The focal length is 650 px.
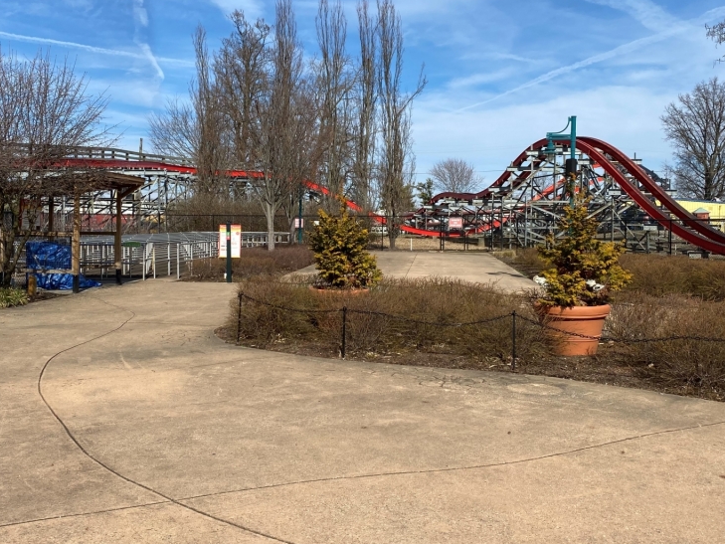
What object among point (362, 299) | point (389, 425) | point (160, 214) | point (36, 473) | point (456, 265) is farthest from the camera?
point (160, 214)

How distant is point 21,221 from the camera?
13.8 metres

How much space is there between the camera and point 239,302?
927 cm

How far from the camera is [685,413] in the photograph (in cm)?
593

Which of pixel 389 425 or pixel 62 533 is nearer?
pixel 62 533

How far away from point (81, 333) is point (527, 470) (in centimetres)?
736

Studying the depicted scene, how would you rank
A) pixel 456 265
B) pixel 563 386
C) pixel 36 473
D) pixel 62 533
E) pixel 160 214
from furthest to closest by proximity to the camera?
pixel 160 214 > pixel 456 265 > pixel 563 386 > pixel 36 473 > pixel 62 533

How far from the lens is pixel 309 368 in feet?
24.6

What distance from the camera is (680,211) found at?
2910 cm

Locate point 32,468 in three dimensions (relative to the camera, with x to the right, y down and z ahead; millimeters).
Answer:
(-2226, 1323, 4393)

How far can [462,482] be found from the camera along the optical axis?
14.1 feet

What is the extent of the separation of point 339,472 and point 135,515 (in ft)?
4.36

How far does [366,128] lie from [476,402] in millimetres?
33034

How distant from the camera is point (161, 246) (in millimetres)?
20947

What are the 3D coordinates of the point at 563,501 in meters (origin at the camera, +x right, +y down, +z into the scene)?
(1.20, 1.37, 4.04)

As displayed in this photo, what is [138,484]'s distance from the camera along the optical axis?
417cm

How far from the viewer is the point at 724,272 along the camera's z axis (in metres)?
13.9

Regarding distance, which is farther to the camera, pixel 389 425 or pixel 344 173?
pixel 344 173

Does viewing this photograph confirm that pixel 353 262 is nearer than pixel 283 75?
Yes

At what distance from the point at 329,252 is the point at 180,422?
18.0 ft

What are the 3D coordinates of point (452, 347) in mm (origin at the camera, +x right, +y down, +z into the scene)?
(1122, 945, 8362)

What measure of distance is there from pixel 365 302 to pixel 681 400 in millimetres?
4163

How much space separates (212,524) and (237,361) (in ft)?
14.0
